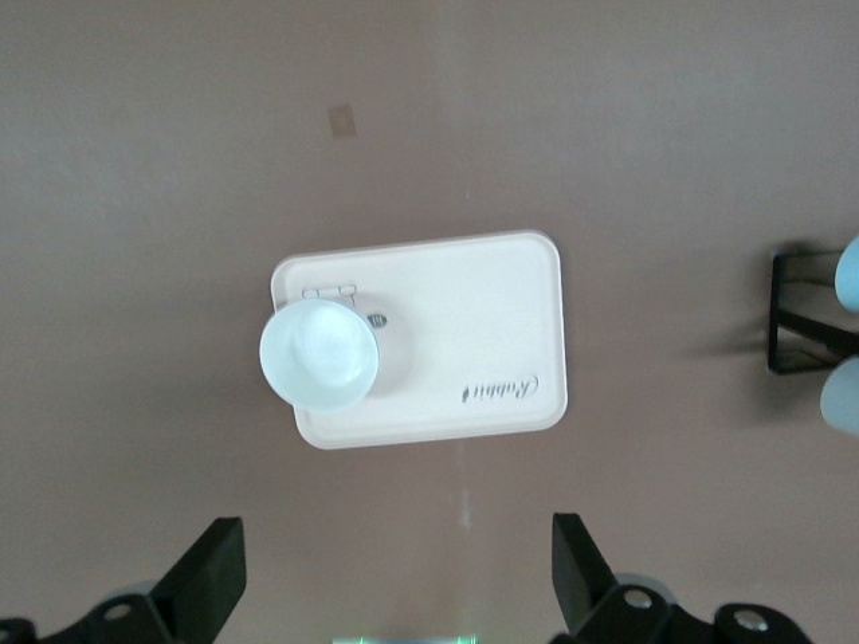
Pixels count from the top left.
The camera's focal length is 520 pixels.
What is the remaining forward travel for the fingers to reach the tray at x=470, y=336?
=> About 408 millimetres.
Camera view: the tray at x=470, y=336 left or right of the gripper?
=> Right.
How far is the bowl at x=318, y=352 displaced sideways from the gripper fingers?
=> Left by 114 millimetres.
